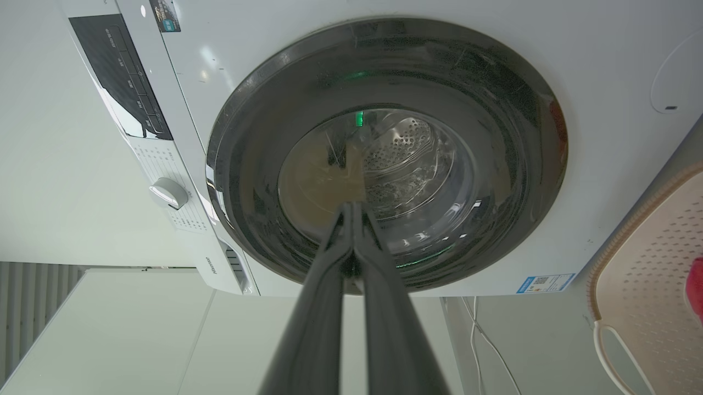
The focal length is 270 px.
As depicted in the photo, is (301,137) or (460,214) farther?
(460,214)

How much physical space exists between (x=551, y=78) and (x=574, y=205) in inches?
9.97

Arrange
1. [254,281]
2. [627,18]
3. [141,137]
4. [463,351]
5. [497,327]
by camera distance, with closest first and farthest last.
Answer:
[627,18] → [141,137] → [254,281] → [497,327] → [463,351]

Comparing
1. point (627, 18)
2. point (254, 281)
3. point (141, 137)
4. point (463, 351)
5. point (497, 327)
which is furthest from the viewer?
point (463, 351)

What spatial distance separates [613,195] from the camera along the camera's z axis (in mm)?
449

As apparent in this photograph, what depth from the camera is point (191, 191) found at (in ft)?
1.496

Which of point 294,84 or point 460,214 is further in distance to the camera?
point 460,214

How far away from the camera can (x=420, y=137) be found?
1.308 ft

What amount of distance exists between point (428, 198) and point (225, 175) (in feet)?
1.102

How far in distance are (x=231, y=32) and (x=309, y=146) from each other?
0.523 ft

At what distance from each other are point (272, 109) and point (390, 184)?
0.242m

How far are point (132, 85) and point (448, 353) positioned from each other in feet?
5.309

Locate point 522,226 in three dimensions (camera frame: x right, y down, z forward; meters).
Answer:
(0.273, 0.053, 0.420)

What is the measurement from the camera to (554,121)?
0.319 meters

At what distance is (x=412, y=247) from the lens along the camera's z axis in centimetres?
52.4

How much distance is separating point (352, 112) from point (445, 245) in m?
0.308

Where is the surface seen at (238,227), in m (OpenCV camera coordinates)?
(-0.180, 0.056, 0.444)

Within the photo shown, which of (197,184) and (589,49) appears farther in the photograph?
(197,184)

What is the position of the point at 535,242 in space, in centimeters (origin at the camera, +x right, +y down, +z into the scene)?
(35.7, 9.4, 51.1)

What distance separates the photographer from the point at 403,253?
1.730ft

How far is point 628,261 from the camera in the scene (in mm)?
386

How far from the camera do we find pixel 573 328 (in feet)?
2.074

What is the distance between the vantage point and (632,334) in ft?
1.266
